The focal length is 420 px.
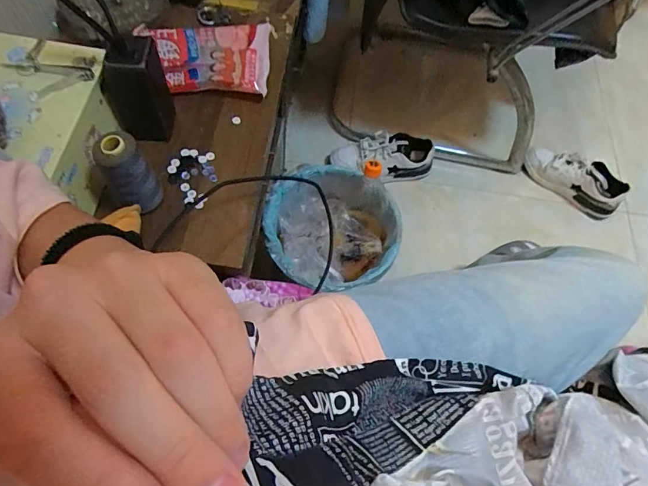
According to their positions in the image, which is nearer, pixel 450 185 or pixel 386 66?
pixel 450 185

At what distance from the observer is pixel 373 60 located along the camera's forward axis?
53.65 inches

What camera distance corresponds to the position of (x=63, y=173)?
0.434 m

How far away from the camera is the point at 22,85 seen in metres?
0.448

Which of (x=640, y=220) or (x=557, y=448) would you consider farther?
(x=640, y=220)

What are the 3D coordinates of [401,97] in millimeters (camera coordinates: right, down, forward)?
(285, -540, 1579)

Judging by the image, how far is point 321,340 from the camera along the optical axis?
36.7cm

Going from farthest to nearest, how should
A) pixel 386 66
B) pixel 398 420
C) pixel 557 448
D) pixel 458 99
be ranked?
pixel 458 99 > pixel 386 66 > pixel 557 448 > pixel 398 420

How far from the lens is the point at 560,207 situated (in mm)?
1182

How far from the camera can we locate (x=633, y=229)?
3.840 feet

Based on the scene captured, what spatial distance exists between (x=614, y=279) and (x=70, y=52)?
0.679 metres

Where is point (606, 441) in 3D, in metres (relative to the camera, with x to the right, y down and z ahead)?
(0.228, 0.160, 0.349)

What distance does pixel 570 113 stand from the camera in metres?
1.279

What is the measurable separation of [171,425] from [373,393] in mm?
212

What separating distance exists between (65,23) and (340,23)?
0.771m

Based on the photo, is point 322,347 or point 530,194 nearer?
point 322,347

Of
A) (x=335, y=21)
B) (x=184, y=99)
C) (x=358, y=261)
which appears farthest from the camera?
(x=335, y=21)

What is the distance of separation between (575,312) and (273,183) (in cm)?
52.5

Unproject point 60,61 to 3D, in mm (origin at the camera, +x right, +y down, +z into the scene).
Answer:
(-293, -202, 461)

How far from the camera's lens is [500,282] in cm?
45.6

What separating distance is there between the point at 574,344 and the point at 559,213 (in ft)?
2.724

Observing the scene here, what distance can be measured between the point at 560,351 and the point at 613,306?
3.83 inches

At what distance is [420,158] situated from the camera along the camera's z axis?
1103 mm
